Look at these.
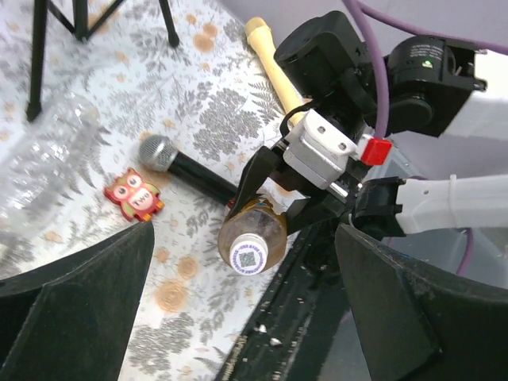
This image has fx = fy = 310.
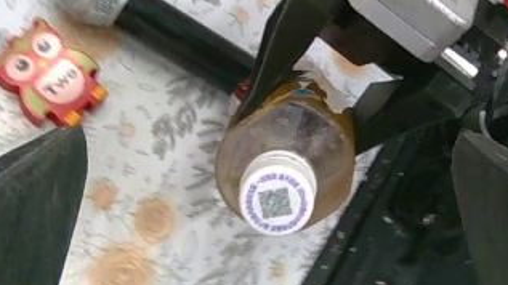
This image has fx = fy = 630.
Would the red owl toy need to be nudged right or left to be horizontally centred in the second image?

right

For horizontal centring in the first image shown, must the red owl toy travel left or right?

right

